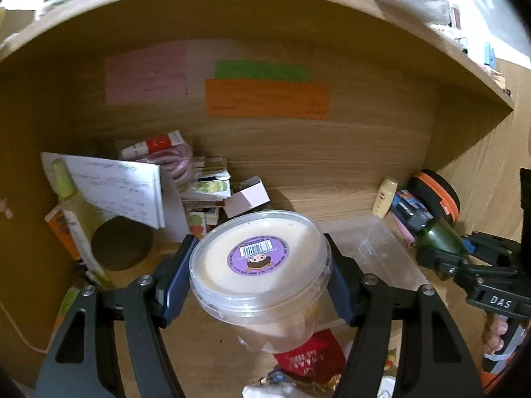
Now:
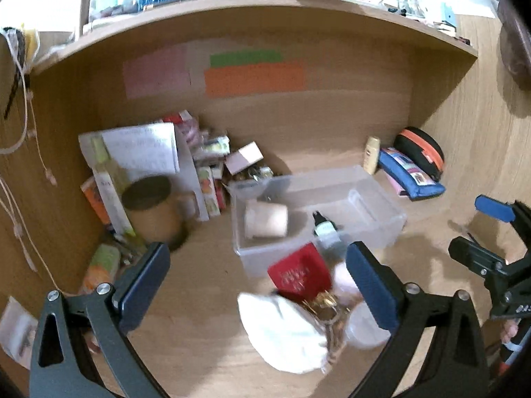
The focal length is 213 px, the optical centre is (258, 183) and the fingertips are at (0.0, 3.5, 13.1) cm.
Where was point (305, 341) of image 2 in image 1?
out of view
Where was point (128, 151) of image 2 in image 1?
[99, 188]
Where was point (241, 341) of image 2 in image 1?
out of view
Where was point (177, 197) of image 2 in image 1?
[160, 251]
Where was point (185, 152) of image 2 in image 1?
[172, 194]
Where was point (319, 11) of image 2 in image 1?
[392, 32]
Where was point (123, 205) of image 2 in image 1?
[93, 250]
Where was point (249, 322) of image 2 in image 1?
out of view
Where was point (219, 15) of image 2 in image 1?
[253, 3]
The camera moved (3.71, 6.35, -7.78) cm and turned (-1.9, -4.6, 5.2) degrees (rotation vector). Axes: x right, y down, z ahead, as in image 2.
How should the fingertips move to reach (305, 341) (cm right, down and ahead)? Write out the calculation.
Match in image 1: out of view, so can't triangulate
Depth ≈ 15.9 cm
Right of the camera ≈ 4.5 cm
Down from the camera ≈ 15.2 cm
From the fingertips = (right, down, depth) - fingertips = (4.5, 15.2, 15.9) - (0.0, 3.5, 13.1) = (4.5, 11.7, 2.8) cm
Between the fingers? no
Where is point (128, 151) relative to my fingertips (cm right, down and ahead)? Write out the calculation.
Match in image 1: (99, 188)
Lens distortion: too large to triangulate
Depth ≈ 27.9 cm
Right of the camera ≈ -19.8 cm
Down from the camera ≈ -4.9 cm
From the fingertips = (right, down, depth) - fingertips = (-19.8, -4.9, 27.9) - (0.0, 3.5, 13.1) = (-19.8, -8.4, 14.8) cm
Between the fingers? no
